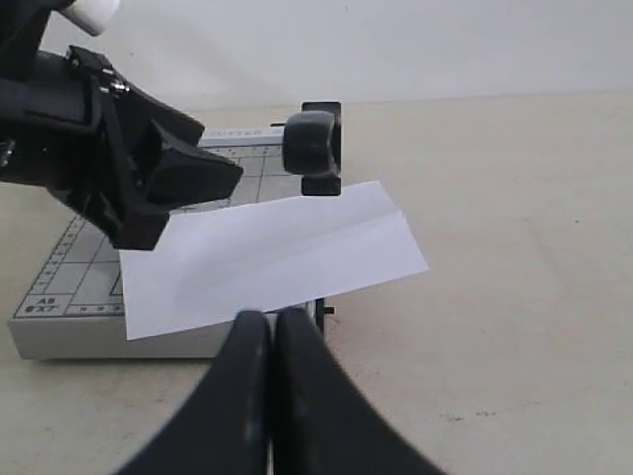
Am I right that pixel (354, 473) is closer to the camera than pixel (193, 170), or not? yes
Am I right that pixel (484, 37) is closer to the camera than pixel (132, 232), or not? no
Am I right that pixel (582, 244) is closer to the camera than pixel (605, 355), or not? no
